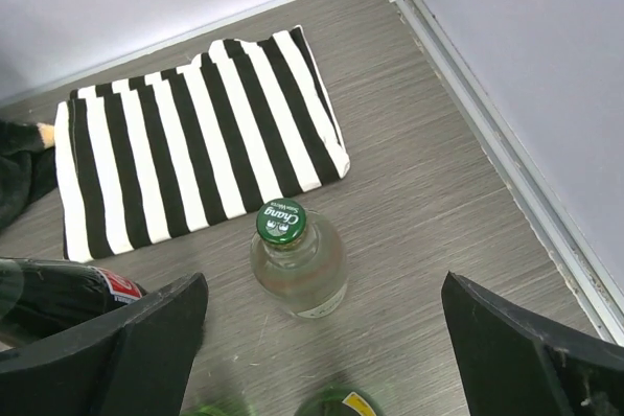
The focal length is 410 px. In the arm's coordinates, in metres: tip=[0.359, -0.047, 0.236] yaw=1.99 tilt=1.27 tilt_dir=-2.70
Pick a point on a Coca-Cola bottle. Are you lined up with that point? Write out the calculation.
Coca-Cola bottle: pixel (47, 297)
Going straight down, the gripper lands at: (346, 354)
Offset right in the picture ≈ -0.137 m
Offset up in the picture ≈ 0.006 m
Picture right, in the arm's axes = (cos(yaw), sin(yaw)) = (cos(1.99), sin(1.99)) = (-0.407, 0.913)
Picture up, in the arm's axes = (-sin(yaw), cos(yaw)) = (-0.913, -0.407)
Move = offset right × picture right + offset up × picture up = -0.137 × (-0.407, 0.913) + 0.006 × (-0.913, -0.407) = (0.050, -0.128) m
New position = tip + move = (0.359, -0.047) + (0.050, -0.128) = (0.409, -0.175) m
Length of the move = √(0.050² + (-0.128)²) = 0.137 m
Lined up (within 0.02 m)? 0.137 ≥ 0.02, so no
